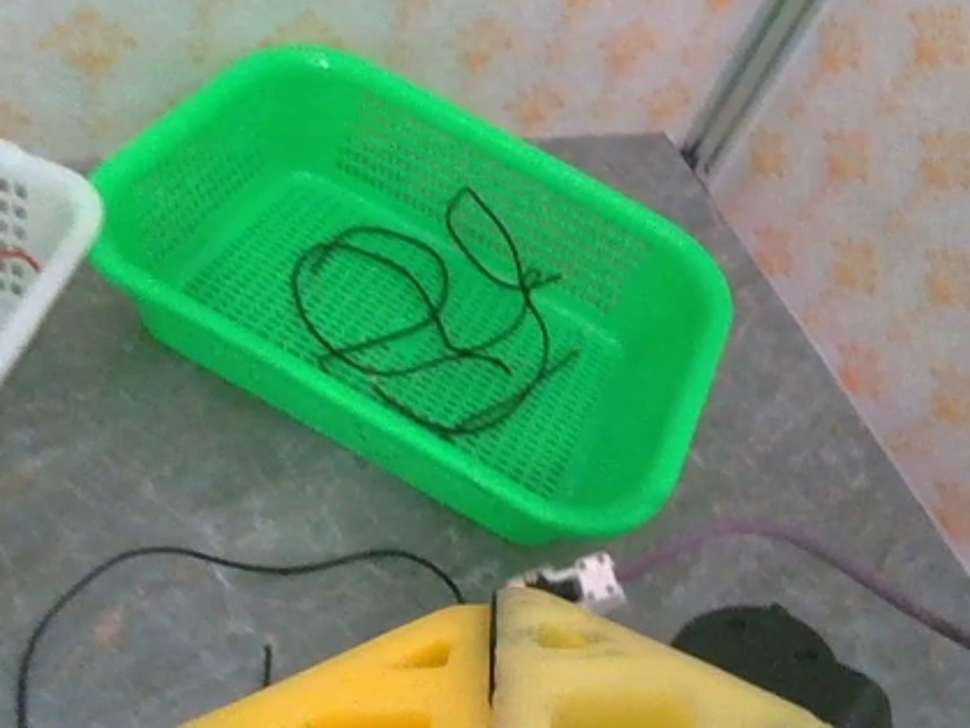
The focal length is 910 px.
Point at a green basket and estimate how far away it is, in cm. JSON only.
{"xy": [306, 146], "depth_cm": 68.4}
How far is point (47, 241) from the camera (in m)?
0.515
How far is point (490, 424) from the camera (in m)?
0.602
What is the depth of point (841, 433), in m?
0.702
